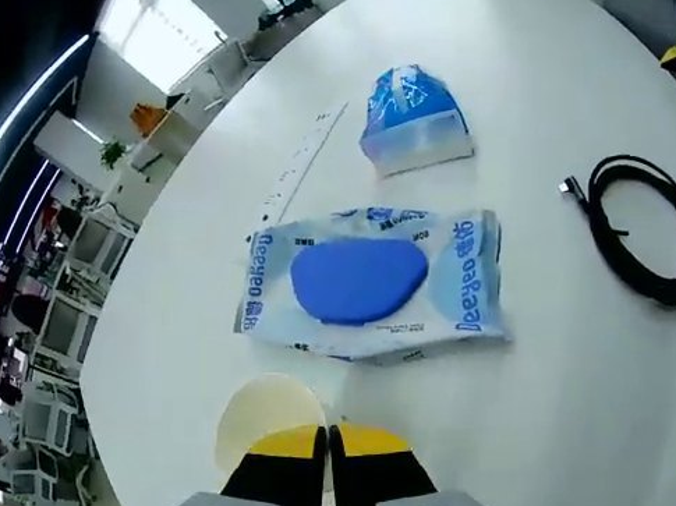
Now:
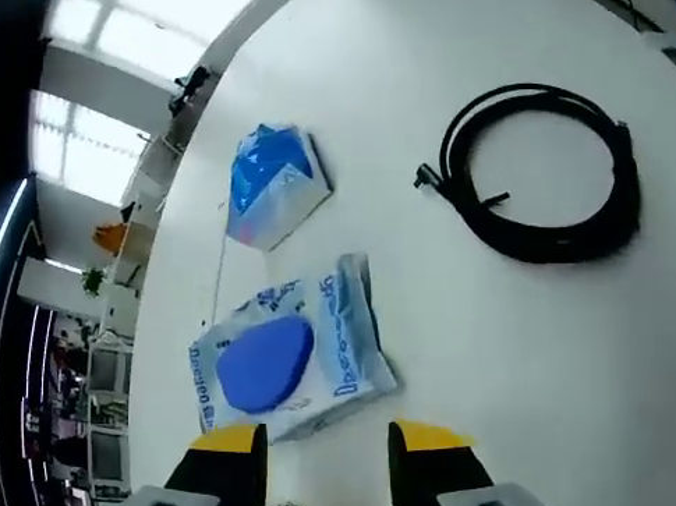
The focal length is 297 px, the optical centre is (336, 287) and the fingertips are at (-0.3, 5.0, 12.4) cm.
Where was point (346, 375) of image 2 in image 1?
[467, 314]
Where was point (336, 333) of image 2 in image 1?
[463, 273]
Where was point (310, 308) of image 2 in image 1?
[432, 242]
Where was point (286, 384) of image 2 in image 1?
[389, 304]
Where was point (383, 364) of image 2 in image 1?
[501, 317]
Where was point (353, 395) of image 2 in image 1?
[473, 333]
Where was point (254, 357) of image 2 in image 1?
[348, 267]
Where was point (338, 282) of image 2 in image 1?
[480, 229]
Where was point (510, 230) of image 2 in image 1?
[630, 261]
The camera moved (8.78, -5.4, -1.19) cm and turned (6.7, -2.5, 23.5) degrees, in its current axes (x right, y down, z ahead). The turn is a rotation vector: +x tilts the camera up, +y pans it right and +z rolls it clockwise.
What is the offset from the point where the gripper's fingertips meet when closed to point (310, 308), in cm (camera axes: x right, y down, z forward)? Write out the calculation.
In image 1: (432, 242)
Lens distortion: small
With the camera's turn undone = (432, 242) rotated by (-6.7, 2.5, -23.5) degrees = (425, 239)
Parallax in x = 425 − 310 = 115 px
Pixels from centre = 425 − 336 = 89 px
Depth = (focal length × move right − pixels from centre × move ahead) / parallax = (297 × 8.78 − 89 × (-1.19)) / 115 = (2607.66 − (-105.91)) / 115 = 2713.57 / 115 = 23.6 cm
Right of the camera = (x − centre x) × depth / focal length = (310 − 336) × 23.6 / 297 = -2.1 cm
Down from the camera = (y − centre y) × depth / focal length = (308 − 287) × 23.6 / 297 = 1.7 cm
From the fingertips = (right, down, depth) − fingertips = (-2.1, 1.7, 23.6) − (-0.3, 5.0, 12.4) = (-1.8, -3.3, 11.2) cm
Between the fingers? no
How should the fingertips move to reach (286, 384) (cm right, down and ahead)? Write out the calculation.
In image 1: (389, 304)
Lens distortion: small
With the camera's turn undone = (389, 304) rotated by (-6.7, 2.5, -23.5) degrees = (412, 313)
Parallax in x = 412 − 286 = 126 px
Pixels from centre = 412 − 336 = 76 px
Depth = (focal length × move right − pixels from centre × move ahead) / parallax = (297 × 8.78 − 76 × (-1.19)) / 126 = (2607.66 − (-90.44)) / 126 = 2698.1 / 126 = 21.4 cm
Right of the camera ≈ -3.8 cm
Down from the camera ≈ 7.3 cm
From the fingertips = (right, down, depth) − fingertips = (-3.8, 7.3, 21.4) − (-0.3, 5.0, 12.4) = (-3.5, 2.3, 9.0) cm
Between the fingers? no
